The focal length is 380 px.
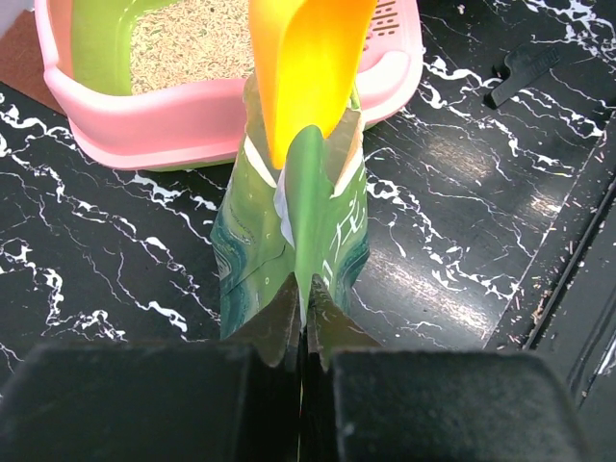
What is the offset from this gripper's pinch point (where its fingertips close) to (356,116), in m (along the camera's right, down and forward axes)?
(0.025, -0.077, 0.034)

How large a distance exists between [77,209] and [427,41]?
0.470 meters

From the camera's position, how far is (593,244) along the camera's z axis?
0.401 m

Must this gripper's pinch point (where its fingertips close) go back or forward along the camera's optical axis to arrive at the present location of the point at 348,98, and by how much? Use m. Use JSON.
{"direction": "forward", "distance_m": 0.029}

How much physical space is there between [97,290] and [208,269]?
5.10 inches

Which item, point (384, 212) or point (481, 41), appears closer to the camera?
point (384, 212)

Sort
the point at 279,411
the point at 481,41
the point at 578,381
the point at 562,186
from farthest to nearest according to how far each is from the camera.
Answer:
the point at 481,41 → the point at 562,186 → the point at 578,381 → the point at 279,411

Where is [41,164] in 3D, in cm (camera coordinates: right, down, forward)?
(-32.9, -8.7, 45.6)

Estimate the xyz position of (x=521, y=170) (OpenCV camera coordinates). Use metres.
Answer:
(0.240, -0.072, 0.421)

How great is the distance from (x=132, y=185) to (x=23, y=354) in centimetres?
22.3

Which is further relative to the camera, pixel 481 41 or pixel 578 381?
pixel 481 41

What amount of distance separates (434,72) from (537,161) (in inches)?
6.22

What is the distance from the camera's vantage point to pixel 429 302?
0.400 meters

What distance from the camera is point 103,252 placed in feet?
1.412

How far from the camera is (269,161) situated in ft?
0.583

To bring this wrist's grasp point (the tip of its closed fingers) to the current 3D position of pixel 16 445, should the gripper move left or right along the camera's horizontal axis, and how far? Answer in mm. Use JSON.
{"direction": "left", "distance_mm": 20}

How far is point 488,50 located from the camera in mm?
450

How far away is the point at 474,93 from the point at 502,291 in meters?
0.232

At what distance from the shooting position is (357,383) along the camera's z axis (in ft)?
0.103

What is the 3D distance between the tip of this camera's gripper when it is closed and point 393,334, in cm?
27.7

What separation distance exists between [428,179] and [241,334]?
38.1 cm

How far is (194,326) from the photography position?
409mm

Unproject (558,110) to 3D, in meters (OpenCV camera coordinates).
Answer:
(0.290, -0.145, 0.432)

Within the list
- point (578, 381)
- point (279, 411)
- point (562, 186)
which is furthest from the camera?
point (562, 186)

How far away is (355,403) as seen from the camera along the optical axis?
0.030 meters

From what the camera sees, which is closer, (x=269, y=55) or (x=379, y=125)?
(x=269, y=55)

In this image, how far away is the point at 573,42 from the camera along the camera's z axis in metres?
0.446
